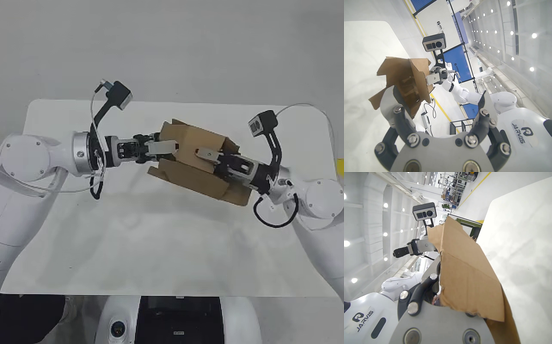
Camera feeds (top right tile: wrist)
Query: The surface at 520,134 is how far from the camera?
[a] 23.9 cm [b] 17.0 cm [c] 47.1 cm [d] 33.5 cm
Result: [a] 23.9 cm
Query: how far away is the surface at 502,36 from the camera in this shot
[a] 422.7 cm [b] 151.5 cm [c] 253.0 cm
Result: [a] 422.7 cm
Query: Let me know the depth of the surface at 425,21.
[a] 63.3 cm [b] 240.3 cm [c] 123.3 cm
Result: [b] 240.3 cm
Query: How far away from the viewer does the surface at 433,162 sit?
[a] 4.7 cm [b] 7.5 cm
Result: [a] 4.7 cm
Query: Depth of the surface at 361,113 from the viewer?
[a] 115.0 cm [b] 42.5 cm [c] 25.8 cm [d] 69.9 cm
Result: [c] 25.8 cm
Query: Please estimate how far the surface at 502,36 lies from the surface at 496,69.
[a] 124.7 cm [b] 211.2 cm [c] 73.6 cm
Result: [b] 211.2 cm
